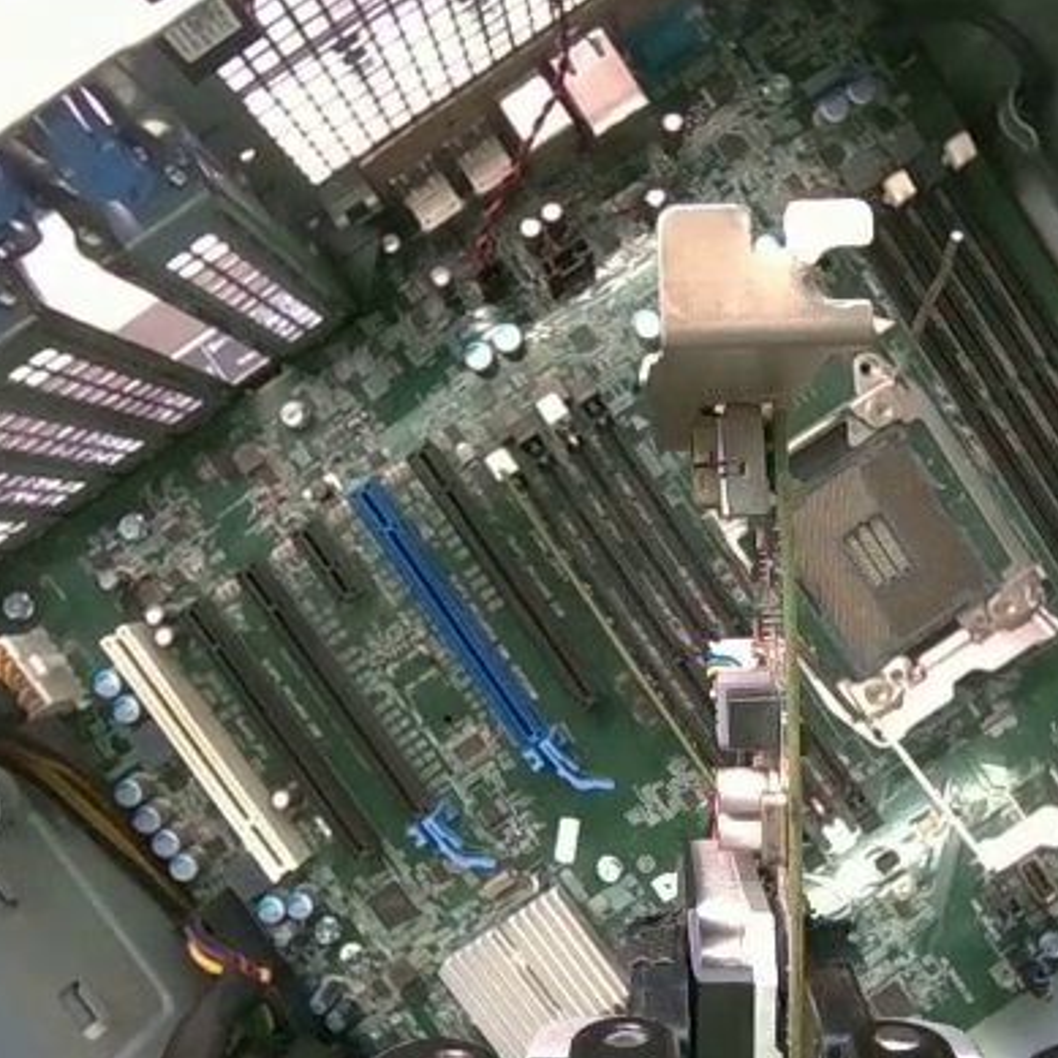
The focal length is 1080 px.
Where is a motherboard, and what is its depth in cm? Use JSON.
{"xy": [398, 632], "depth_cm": 31.9}
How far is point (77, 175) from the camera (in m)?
0.19
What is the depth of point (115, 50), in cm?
16.3
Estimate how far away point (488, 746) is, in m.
0.32
